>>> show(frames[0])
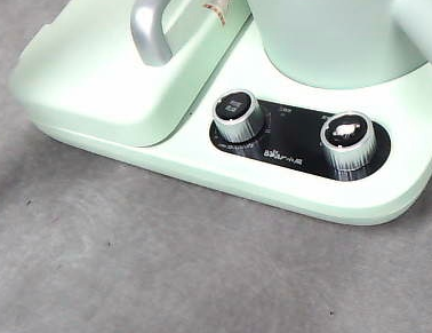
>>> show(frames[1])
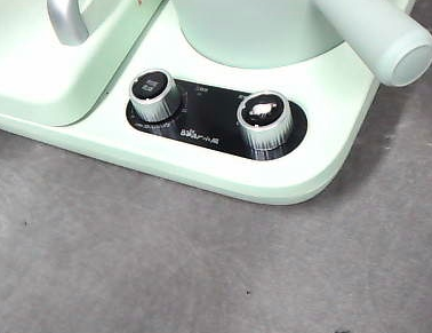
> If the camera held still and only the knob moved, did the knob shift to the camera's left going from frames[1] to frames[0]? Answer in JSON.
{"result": "no"}
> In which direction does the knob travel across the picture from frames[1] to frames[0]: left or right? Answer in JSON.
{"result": "right"}
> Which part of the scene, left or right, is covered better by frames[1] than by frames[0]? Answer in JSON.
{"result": "right"}
